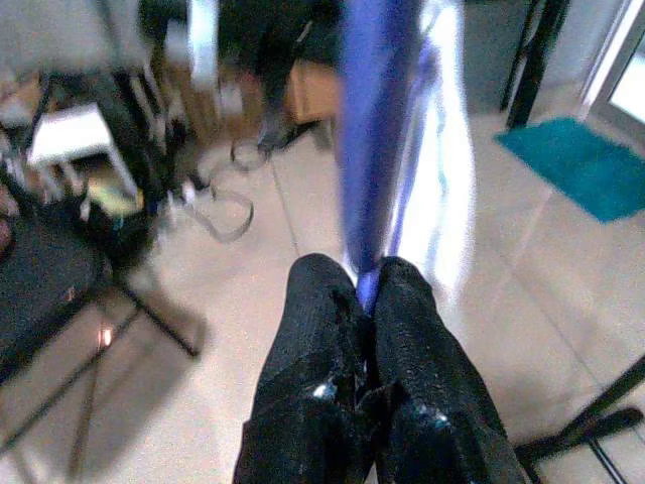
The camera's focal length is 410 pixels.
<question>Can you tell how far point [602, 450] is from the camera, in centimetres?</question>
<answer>81.6 cm.</answer>
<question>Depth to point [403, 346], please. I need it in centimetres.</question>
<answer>6.6 cm.</answer>
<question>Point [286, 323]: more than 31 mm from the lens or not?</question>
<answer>Yes.</answer>
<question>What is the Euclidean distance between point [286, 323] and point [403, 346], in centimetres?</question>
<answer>2.1 cm.</answer>
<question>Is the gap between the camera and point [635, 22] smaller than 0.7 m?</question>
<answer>No.</answer>
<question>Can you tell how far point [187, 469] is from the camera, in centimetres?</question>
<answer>84.0 cm.</answer>
